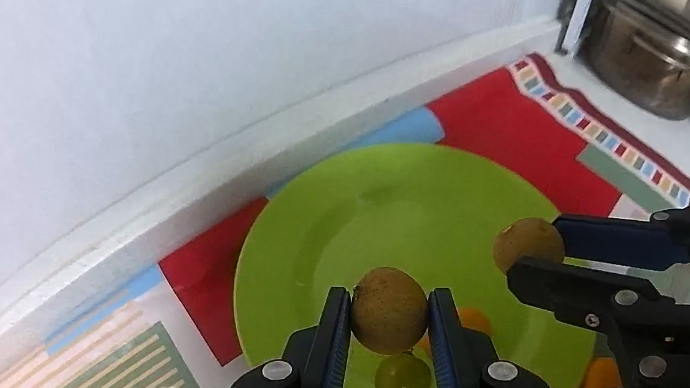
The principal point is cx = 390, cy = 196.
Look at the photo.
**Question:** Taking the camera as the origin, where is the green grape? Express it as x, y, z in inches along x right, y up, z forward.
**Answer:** (0.2, -3.3, 6.7)

